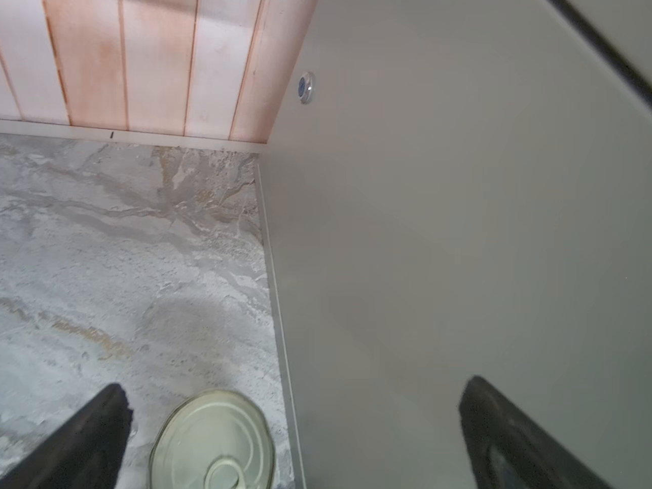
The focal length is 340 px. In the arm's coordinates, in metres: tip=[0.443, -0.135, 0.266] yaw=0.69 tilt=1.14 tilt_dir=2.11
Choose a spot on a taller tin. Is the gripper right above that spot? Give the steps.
Taller tin: pixel (212, 449)
Spot straight below the gripper: (216, 447)
Error right in the picture: about -0.002 m
Error up in the picture: about -0.001 m
Picture right, in the arm's axes = (cos(yaw), sin(yaw)) = (cos(0.69), sin(0.69)) = (0.771, 0.637)
Picture up, in the arm's axes = (-sin(yaw), cos(yaw)) = (-0.637, 0.771)
Move = error right * picture right + error up * picture up = -0.002 * (0.771, 0.637) + (-0.001) * (-0.637, 0.771) = (-0.001, -0.002) m
Goal = tip + move = (0.443, -0.135) + (-0.001, -0.002) = (0.442, -0.137) m
Length of the move = sqrt((-0.001)^2 + (-0.002)^2) = 0.002 m
Lined up (within 0.02 m)? 0.002 < 0.02, so yes
